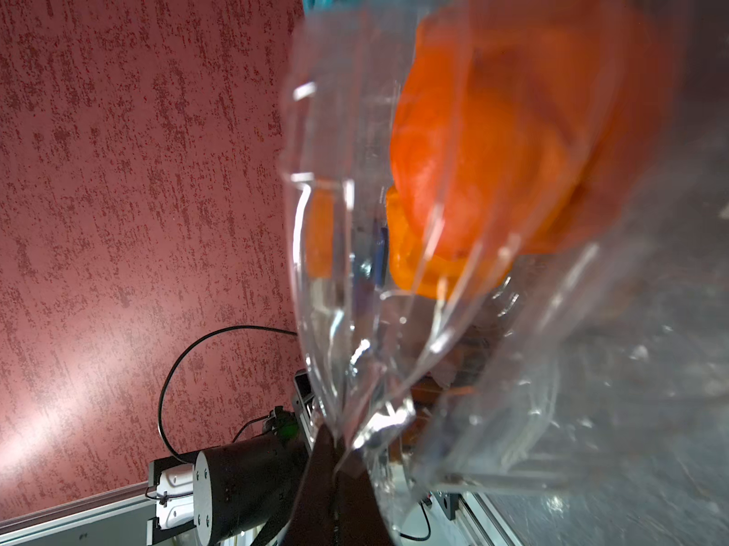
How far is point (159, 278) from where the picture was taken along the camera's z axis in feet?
1.79

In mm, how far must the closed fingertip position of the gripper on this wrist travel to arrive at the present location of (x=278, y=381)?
618

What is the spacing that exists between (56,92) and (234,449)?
0.61 m

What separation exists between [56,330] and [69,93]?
38.8 centimetres

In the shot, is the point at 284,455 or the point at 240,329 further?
the point at 240,329

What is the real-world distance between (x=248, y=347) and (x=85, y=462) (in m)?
0.38

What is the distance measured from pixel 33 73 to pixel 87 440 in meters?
0.62

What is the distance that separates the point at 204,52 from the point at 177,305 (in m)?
0.44

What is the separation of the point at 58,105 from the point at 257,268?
0.41 metres

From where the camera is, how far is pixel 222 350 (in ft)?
2.00

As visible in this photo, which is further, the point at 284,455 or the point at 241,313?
the point at 241,313

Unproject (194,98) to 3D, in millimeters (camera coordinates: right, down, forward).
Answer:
(-310, -295, 522)

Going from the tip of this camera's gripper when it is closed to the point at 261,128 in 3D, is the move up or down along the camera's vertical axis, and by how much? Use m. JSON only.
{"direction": "up", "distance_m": 0.309}

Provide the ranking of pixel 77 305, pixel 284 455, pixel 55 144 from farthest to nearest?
1. pixel 77 305
2. pixel 55 144
3. pixel 284 455

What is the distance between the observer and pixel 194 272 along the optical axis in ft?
1.85

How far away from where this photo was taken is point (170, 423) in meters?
0.60

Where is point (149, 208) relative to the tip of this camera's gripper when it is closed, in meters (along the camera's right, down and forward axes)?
(-0.386, -0.160, 0.427)

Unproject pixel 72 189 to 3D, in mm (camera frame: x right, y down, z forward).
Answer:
(-507, -136, 477)

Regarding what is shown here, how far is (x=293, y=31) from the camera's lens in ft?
1.84

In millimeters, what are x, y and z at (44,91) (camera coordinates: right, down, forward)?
(-525, -279, 444)

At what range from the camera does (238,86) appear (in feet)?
1.78

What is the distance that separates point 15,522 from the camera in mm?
526

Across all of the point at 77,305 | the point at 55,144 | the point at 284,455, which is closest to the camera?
the point at 284,455

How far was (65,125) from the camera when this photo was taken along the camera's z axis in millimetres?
461

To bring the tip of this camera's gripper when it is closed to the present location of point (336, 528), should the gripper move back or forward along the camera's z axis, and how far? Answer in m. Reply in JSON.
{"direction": "back", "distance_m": 0.035}

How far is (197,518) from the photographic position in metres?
0.24

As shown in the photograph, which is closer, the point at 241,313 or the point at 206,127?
the point at 206,127
